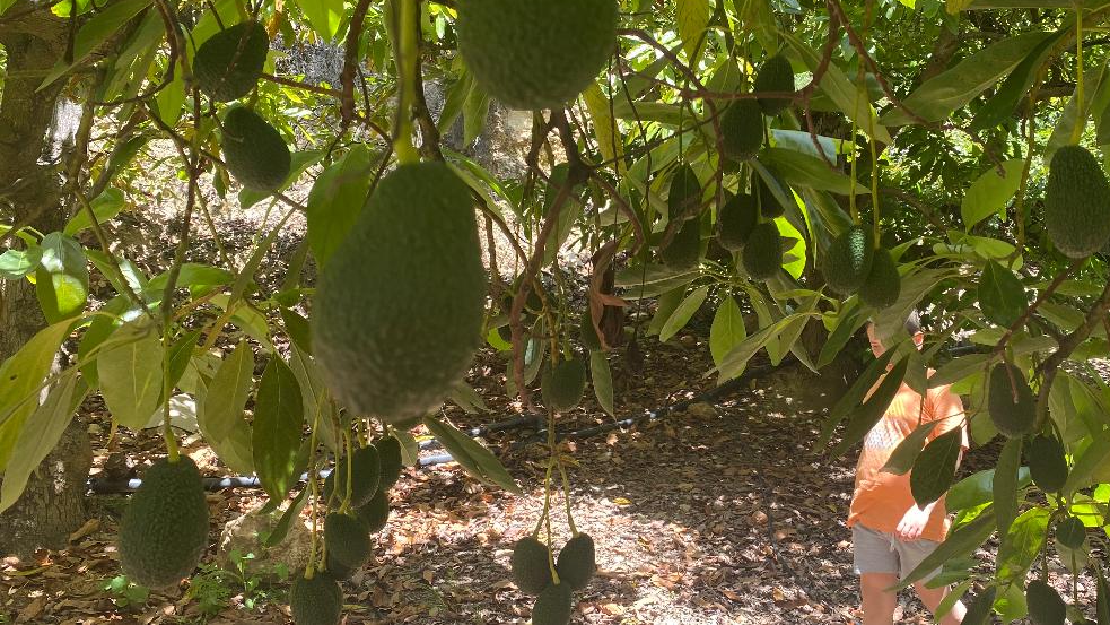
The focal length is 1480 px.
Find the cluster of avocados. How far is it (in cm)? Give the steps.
Location: (347, 529)
Edges: (306, 624), (387, 435)
Size in pixels = √((387 - 306)² + (624 - 435)²) = 206 px
Physical size ≈ 21.7 cm
Distance from the camera = focal length × physical size / size in pixels = 1480 × 21.7 / 206 = 155.9 cm
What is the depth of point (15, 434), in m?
1.415
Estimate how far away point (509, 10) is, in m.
0.847
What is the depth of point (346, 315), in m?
0.819
